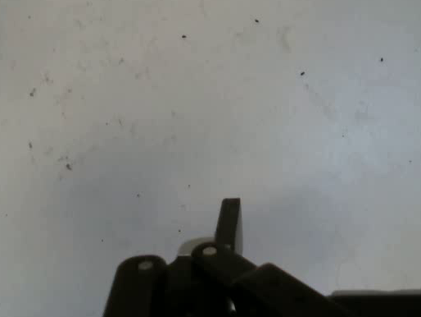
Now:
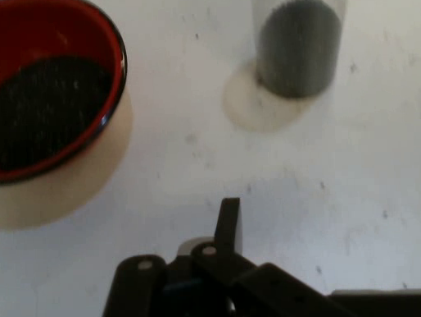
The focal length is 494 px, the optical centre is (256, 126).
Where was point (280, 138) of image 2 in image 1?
out of view
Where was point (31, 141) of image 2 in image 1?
out of view
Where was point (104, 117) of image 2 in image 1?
out of view
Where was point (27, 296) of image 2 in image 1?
out of view
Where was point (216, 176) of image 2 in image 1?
out of view
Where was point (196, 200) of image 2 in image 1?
[67, 23]
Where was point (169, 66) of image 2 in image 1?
out of view
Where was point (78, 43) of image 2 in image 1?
out of view
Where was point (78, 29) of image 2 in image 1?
out of view
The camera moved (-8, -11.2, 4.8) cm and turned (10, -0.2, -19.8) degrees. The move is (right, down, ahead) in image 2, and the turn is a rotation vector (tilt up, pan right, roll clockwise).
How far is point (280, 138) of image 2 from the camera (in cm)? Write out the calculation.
Match in image 1: out of view, so can't triangulate
Estimated depth: about 37.8 cm
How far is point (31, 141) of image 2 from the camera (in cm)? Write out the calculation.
Match in image 1: out of view, so can't triangulate
Estimated depth: about 36.1 cm
